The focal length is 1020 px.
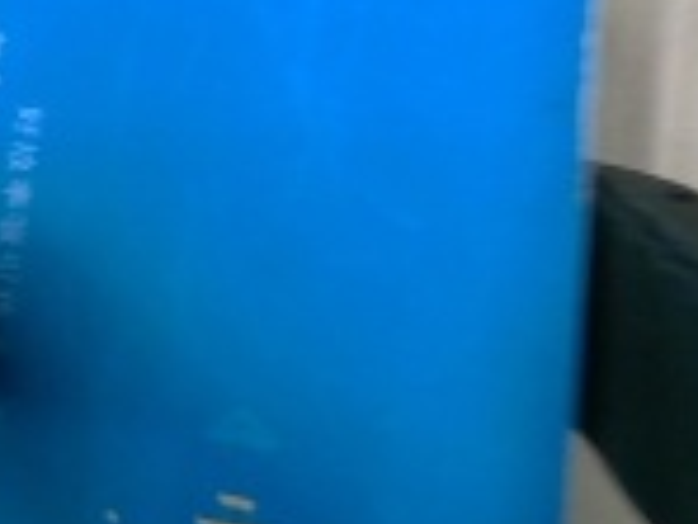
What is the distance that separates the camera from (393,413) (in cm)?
8.1

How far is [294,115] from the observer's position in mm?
84

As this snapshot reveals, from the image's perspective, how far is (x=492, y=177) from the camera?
82 millimetres

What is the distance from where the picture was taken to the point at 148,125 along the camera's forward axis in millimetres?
86

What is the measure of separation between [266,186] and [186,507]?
0.026 m

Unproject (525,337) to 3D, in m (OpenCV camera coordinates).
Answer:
(0.012, 0.005, 0.081)

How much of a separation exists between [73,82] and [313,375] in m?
0.033

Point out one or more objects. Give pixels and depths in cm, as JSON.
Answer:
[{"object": "cover", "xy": [73, 73], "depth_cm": 8.7}]

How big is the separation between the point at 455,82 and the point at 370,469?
0.030 metres

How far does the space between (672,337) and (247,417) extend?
31mm

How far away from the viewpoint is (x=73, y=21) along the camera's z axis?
88 millimetres

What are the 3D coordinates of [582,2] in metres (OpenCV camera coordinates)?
(0.017, -0.020, 0.082)

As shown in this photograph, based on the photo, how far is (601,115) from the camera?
129mm

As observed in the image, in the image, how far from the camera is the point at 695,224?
84 millimetres

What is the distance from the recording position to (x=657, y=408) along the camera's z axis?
0.268 feet
